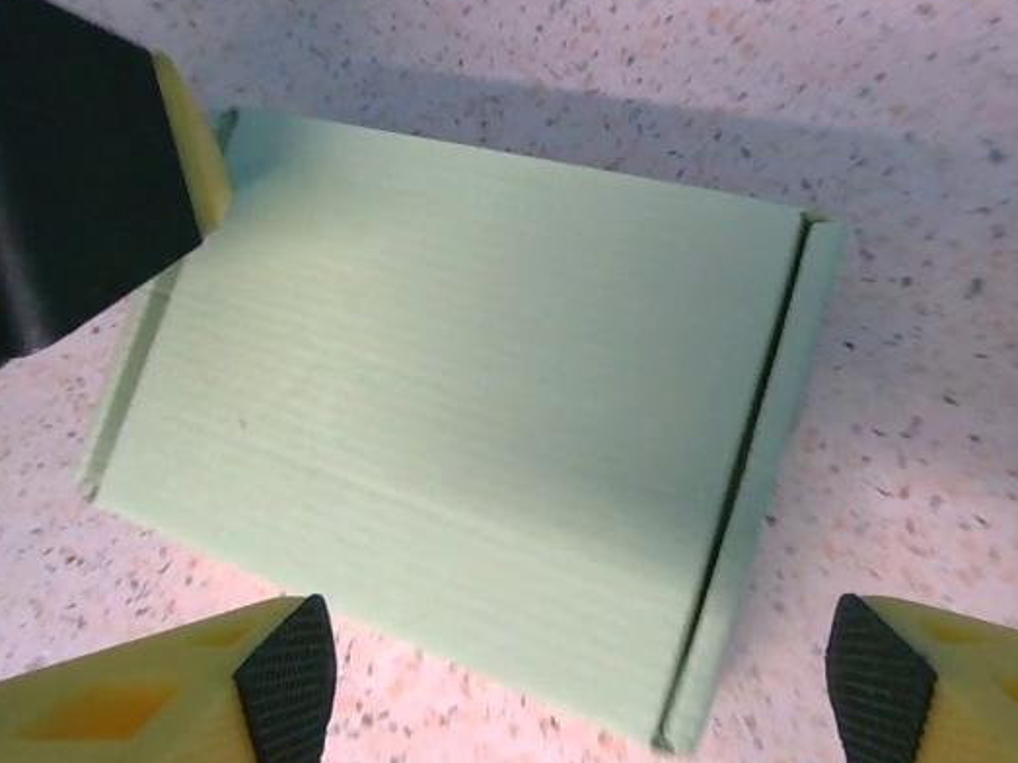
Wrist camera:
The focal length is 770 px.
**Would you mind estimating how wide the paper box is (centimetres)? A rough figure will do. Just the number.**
10

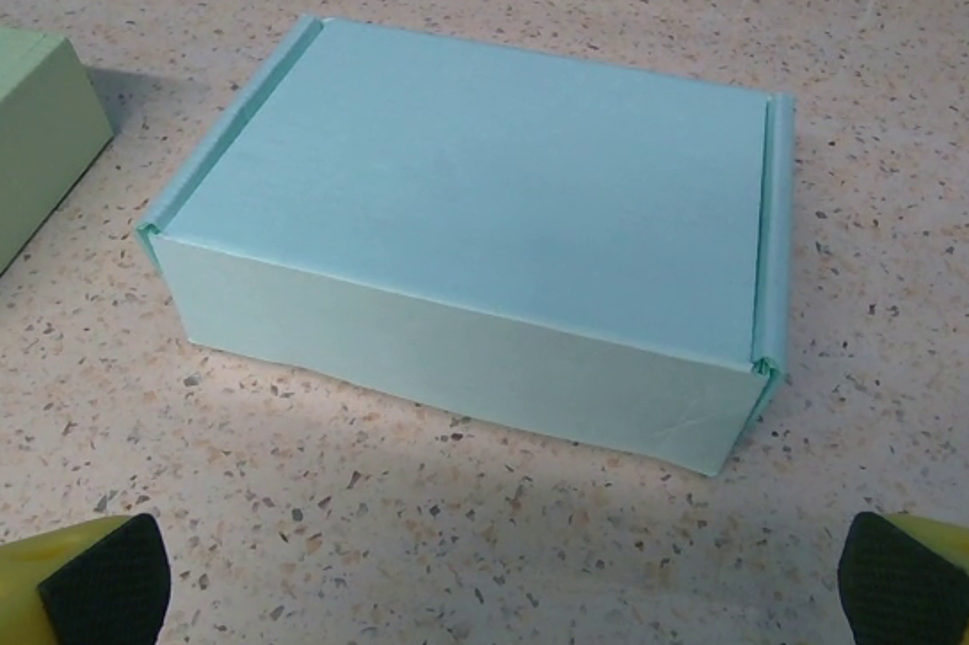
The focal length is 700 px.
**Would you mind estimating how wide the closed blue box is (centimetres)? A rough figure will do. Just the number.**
15

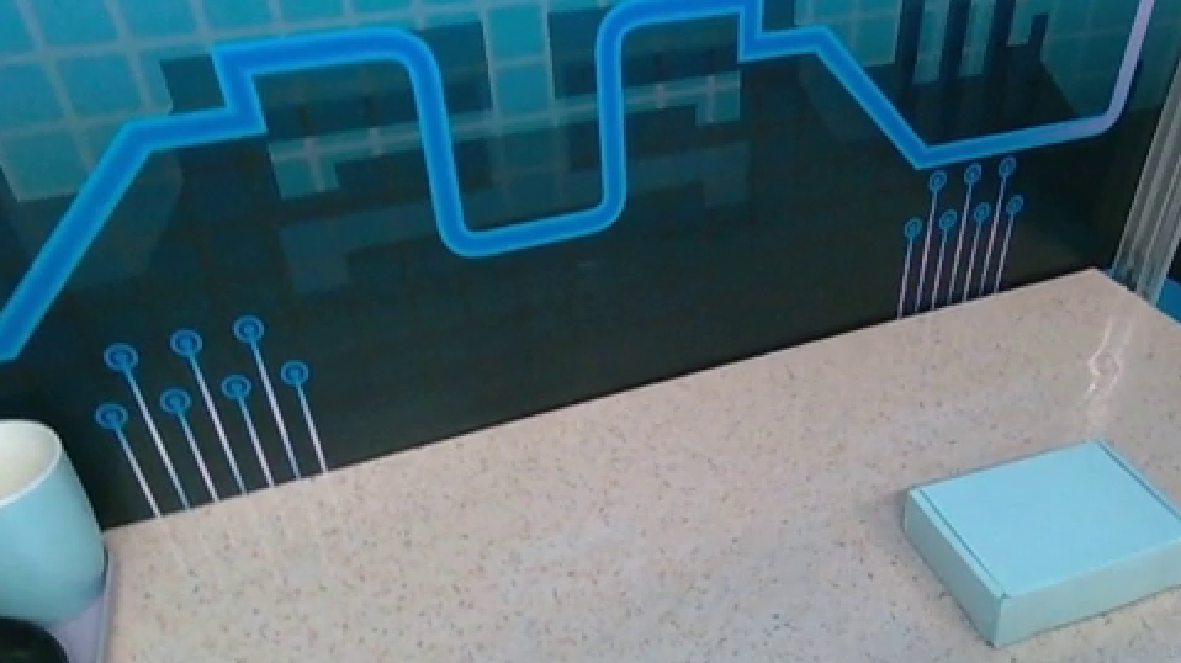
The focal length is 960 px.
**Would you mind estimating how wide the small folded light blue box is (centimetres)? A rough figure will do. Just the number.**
11

